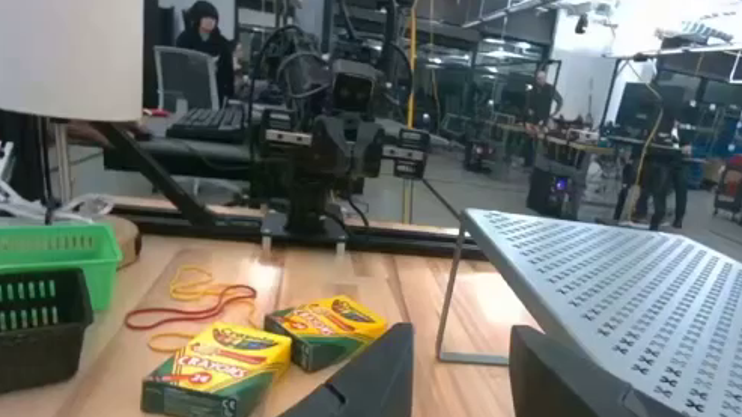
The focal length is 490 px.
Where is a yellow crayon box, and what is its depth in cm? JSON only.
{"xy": [206, 386], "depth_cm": 34.3}
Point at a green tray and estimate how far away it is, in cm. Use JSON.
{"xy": [12, 249], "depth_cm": 48.2}
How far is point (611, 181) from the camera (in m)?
3.96
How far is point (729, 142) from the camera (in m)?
4.22
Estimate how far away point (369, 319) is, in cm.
48.7
